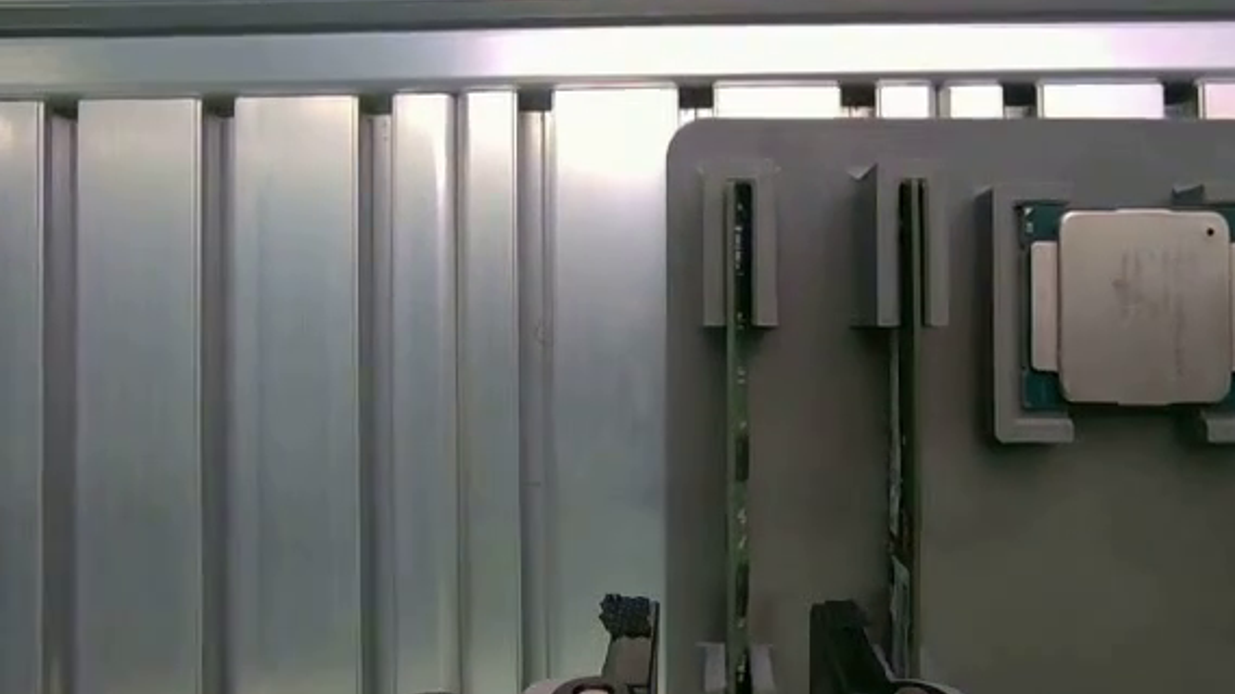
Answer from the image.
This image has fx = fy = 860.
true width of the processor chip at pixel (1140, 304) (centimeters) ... 3.8
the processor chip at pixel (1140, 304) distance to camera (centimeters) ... 18.7
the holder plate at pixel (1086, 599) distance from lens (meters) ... 0.198
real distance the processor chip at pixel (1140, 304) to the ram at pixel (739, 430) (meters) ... 0.092
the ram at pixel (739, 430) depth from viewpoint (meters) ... 0.187
